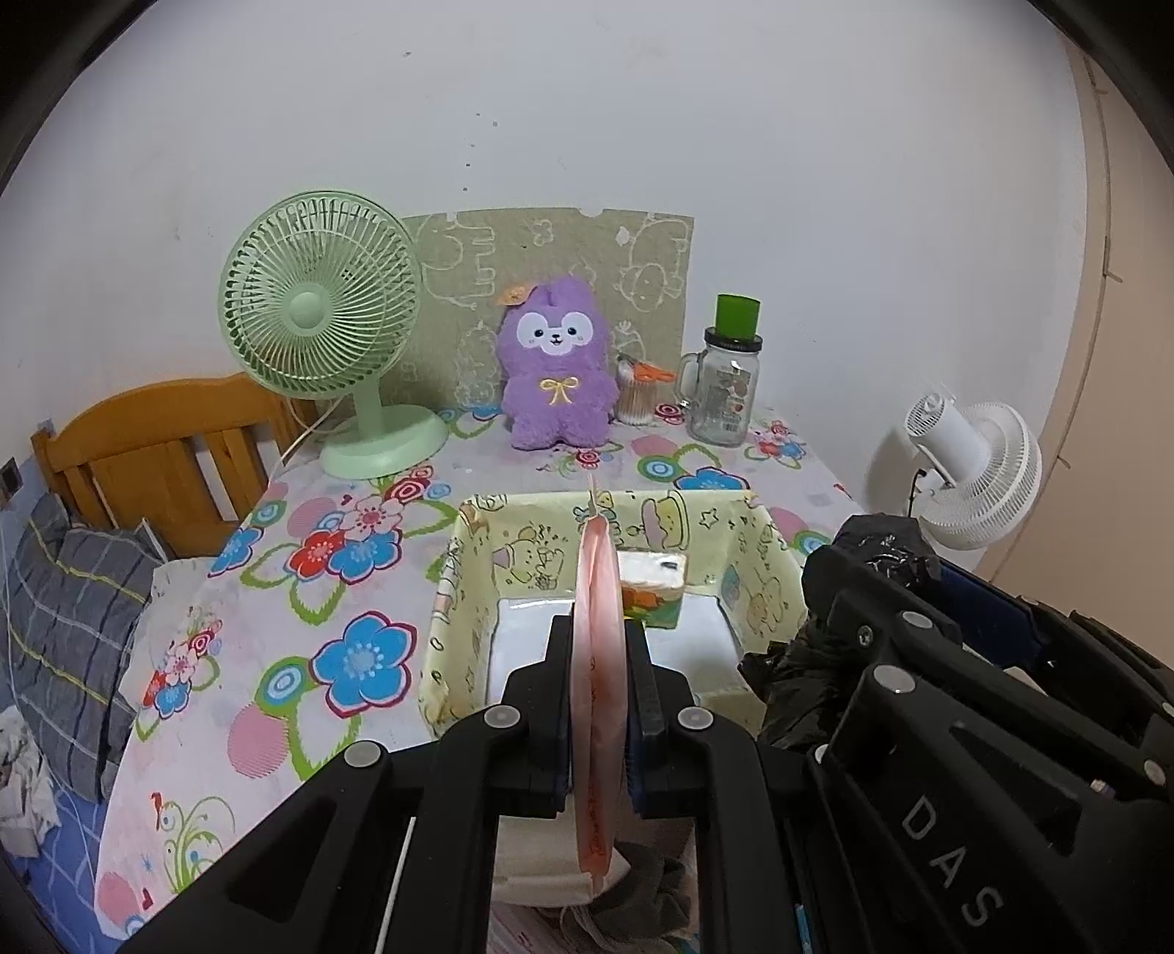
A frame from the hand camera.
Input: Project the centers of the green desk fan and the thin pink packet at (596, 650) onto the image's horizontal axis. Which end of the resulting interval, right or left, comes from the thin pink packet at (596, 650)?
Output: right
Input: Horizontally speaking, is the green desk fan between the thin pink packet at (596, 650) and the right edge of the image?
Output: no
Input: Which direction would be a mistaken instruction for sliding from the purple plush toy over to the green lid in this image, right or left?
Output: left
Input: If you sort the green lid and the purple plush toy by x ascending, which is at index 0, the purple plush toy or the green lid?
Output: the purple plush toy
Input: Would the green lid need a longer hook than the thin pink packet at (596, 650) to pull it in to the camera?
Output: yes
